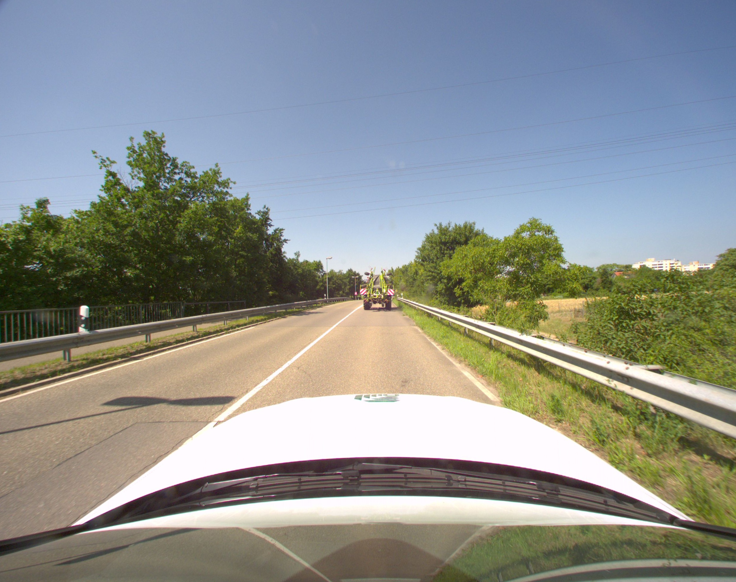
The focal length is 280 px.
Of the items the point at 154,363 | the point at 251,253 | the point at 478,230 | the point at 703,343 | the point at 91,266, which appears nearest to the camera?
the point at 703,343

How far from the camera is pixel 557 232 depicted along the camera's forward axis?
13950mm

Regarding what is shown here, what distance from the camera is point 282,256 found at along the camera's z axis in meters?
31.8

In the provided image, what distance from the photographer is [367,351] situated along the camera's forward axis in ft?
23.2

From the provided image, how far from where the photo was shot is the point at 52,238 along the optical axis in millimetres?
12855

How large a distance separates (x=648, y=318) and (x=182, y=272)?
18959 millimetres

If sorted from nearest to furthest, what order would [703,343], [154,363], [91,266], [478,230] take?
[703,343] < [154,363] < [91,266] < [478,230]

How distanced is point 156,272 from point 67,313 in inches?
157

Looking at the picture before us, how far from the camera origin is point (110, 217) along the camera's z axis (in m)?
12.5

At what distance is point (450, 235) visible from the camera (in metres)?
20.4

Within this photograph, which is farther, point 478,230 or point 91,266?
point 478,230

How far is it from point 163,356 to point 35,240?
26.7 ft

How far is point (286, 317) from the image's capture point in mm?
17050

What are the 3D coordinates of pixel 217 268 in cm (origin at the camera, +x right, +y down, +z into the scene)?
(-1036, -138, 1827)

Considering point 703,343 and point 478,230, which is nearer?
point 703,343

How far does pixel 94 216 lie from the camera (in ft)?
45.0

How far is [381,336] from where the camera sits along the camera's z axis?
31.0 ft

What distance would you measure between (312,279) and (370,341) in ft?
122

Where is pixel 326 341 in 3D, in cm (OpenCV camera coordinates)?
(-145, 158, 850)

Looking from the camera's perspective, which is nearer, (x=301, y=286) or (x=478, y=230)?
(x=478, y=230)

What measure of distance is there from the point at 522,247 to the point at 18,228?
66.3ft

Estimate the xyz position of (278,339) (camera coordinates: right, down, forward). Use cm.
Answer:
(-308, 161, 897)

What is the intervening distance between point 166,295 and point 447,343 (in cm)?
1772
